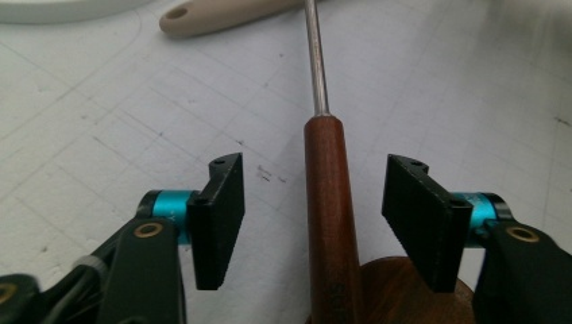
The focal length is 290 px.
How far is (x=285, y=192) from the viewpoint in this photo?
14.3cm

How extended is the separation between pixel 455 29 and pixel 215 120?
0.196m

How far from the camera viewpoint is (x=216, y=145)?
150 millimetres

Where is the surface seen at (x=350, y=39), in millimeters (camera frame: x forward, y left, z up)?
(200, -44, 84)

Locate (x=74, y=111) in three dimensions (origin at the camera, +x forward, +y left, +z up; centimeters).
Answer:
(14.9, 10.8, 2.6)

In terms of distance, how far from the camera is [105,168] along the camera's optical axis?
0.137m

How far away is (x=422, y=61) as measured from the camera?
199 mm

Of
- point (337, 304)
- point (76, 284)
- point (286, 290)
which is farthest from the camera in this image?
point (286, 290)

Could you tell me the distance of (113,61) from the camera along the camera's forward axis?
16.7 cm

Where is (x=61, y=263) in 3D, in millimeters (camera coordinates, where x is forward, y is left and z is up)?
(116, 90, -41)

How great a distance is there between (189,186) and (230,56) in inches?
3.47

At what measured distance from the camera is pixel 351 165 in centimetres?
15.4

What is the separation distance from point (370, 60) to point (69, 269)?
0.643 ft

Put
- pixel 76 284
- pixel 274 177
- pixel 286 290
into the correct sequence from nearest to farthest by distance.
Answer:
pixel 76 284, pixel 286 290, pixel 274 177

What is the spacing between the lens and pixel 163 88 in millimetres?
162

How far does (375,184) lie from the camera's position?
5.93 inches

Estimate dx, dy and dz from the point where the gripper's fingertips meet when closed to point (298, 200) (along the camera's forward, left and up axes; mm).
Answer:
(28, 4, -11)

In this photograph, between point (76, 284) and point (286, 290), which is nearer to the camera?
point (76, 284)

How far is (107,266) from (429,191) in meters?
0.080

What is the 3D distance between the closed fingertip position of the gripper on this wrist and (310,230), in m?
0.019

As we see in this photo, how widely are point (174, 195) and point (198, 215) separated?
0.54 inches

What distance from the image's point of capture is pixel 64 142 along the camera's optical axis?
14.1 centimetres

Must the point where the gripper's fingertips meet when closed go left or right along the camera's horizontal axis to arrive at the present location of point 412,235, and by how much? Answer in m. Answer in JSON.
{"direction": "right", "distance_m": 0.027}

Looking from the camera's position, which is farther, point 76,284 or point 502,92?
point 502,92

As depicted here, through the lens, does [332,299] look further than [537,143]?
No

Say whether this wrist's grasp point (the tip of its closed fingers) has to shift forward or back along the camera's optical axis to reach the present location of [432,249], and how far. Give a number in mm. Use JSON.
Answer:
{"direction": "back", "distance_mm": 39}

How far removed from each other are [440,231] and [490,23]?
239 millimetres
